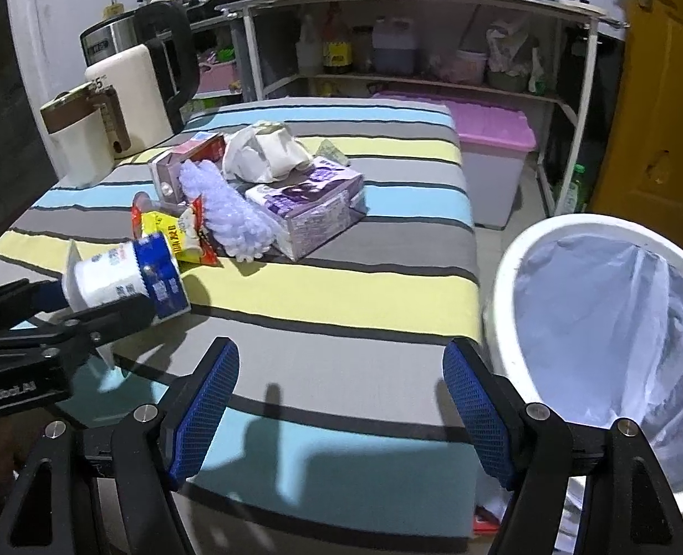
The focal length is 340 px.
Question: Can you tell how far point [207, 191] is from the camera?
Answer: about 226 mm

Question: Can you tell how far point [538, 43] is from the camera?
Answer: about 806 mm

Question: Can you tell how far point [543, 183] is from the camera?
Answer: about 1141 mm

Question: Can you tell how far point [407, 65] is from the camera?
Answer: about 1026 mm

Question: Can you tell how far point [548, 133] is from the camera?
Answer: about 1097 mm

